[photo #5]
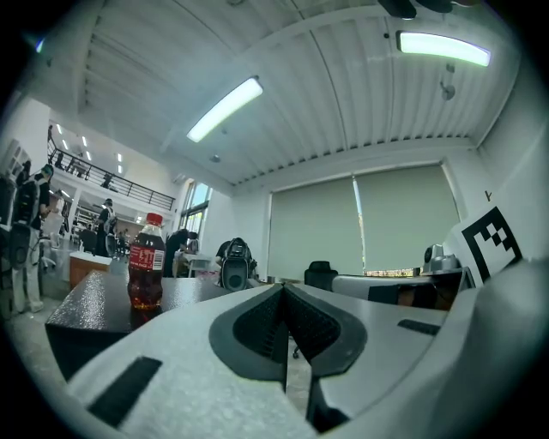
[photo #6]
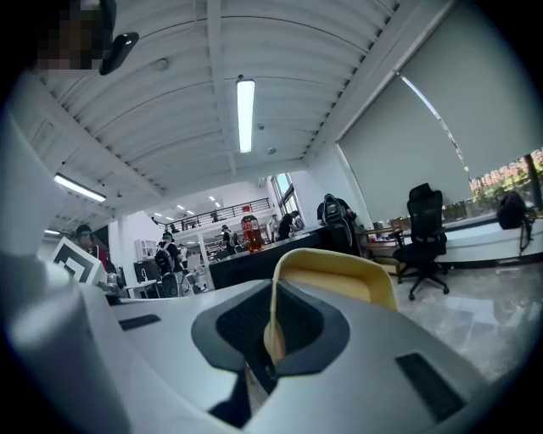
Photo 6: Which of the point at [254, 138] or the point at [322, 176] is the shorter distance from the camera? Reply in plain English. The point at [254, 138] is closest.
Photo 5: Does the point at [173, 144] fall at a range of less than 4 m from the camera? yes
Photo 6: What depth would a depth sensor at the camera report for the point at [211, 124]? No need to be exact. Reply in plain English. The point at [211, 124] sits about 1.5 m away.
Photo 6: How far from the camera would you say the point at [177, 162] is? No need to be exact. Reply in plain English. Roughly 1.9 m.
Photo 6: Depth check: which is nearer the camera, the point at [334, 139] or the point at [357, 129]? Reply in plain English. The point at [357, 129] is nearer the lens.
